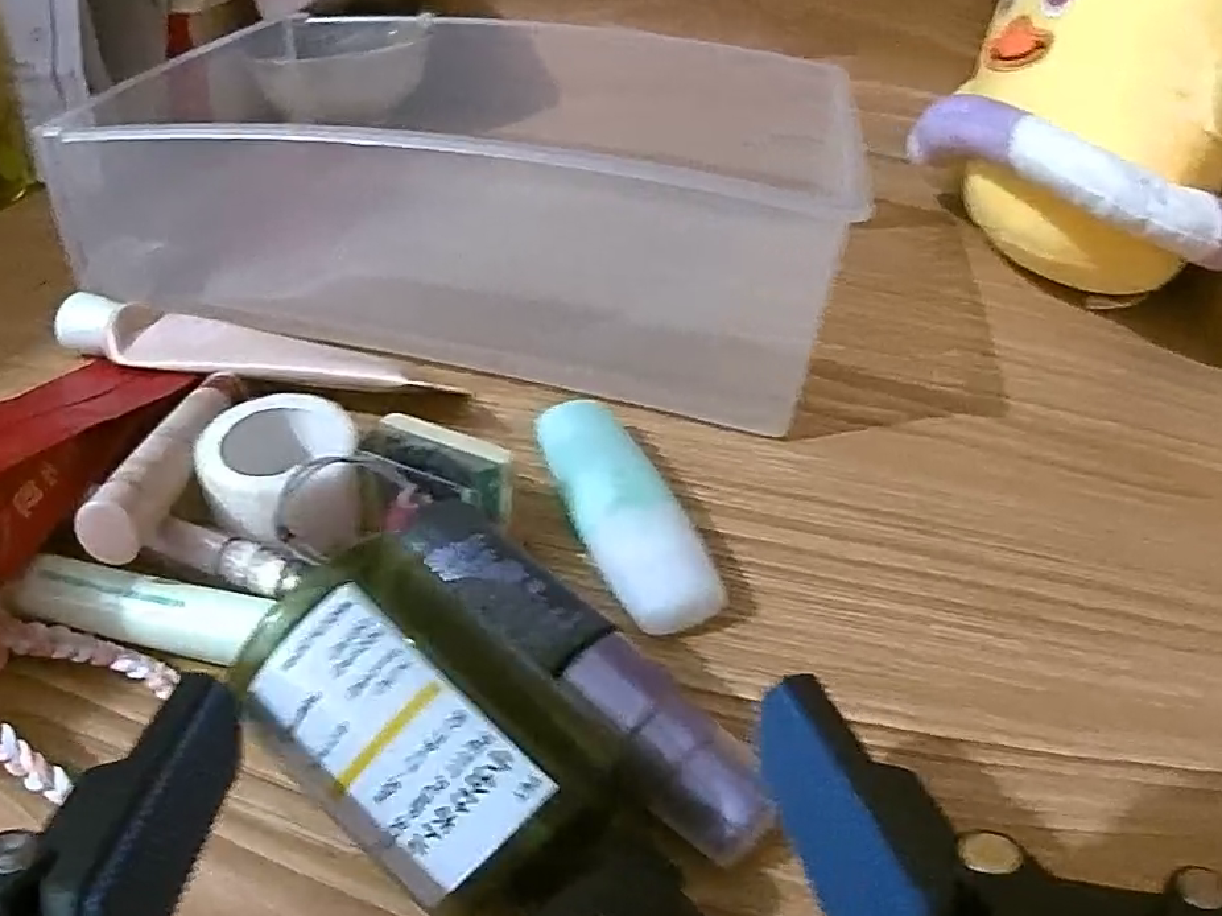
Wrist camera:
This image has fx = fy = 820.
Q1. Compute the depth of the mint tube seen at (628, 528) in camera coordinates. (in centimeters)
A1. about 18 cm

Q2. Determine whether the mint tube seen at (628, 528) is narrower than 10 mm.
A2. nope

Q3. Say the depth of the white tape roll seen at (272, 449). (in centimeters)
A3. about 19 cm

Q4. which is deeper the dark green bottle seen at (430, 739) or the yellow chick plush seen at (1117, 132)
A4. the yellow chick plush

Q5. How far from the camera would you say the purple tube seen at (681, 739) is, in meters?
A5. about 0.13 m

